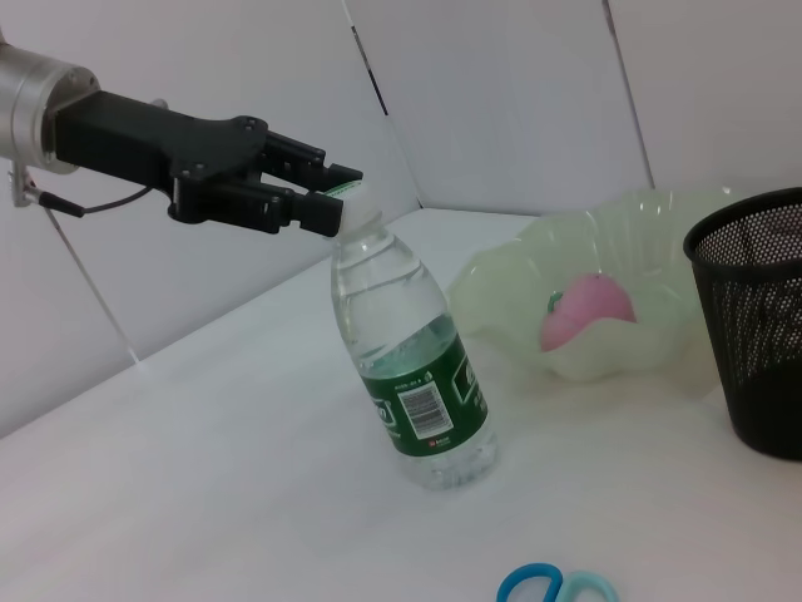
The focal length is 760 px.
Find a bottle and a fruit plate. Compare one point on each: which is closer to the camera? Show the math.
Bottle: at (402, 341), depth ≈ 39.1 cm
Fruit plate: at (628, 238), depth ≈ 58.4 cm
Comparison: 39.1 < 58.4
Answer: bottle
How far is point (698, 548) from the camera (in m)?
0.329
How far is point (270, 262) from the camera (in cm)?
91.7
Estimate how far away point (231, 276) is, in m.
0.895
